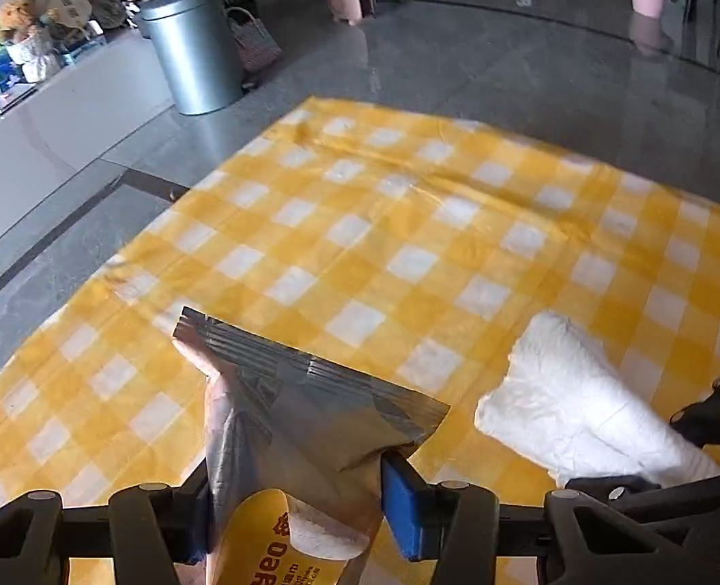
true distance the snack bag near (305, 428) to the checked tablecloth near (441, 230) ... 9.8 inches.
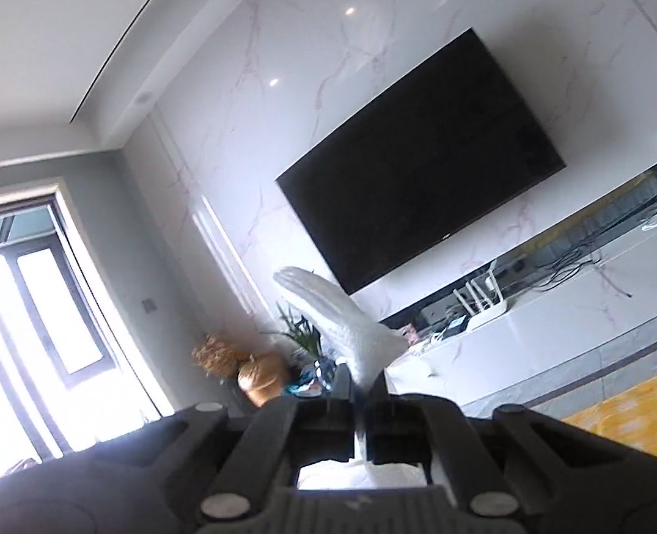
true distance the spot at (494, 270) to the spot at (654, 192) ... 31.1 inches.
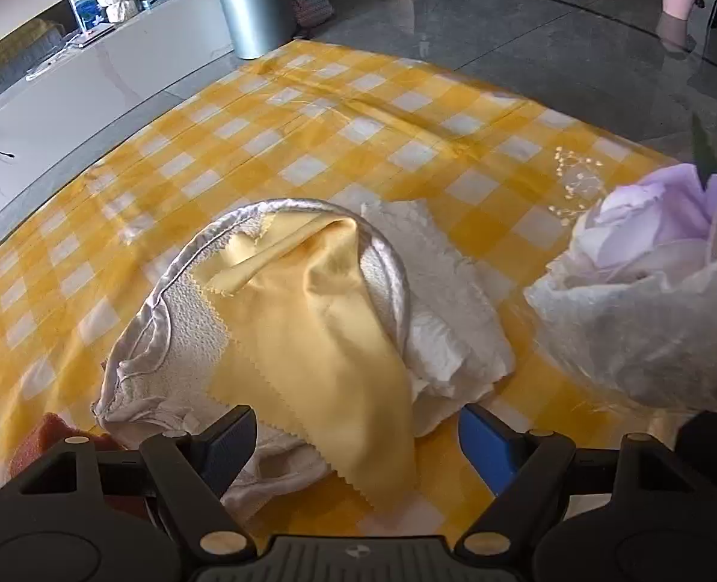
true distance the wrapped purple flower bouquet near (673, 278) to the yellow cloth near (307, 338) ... 5.5 inches.
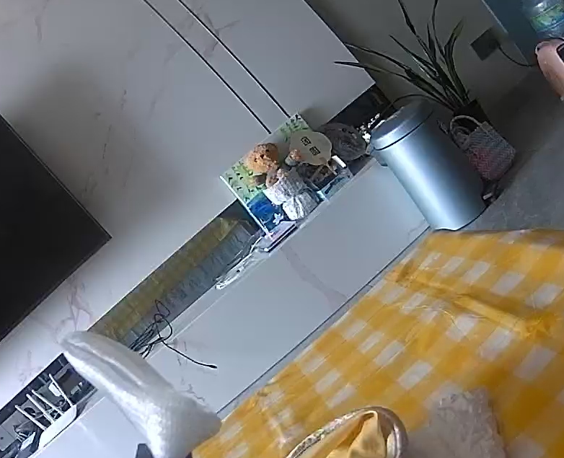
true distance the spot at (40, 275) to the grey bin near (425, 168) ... 51.5 inches.
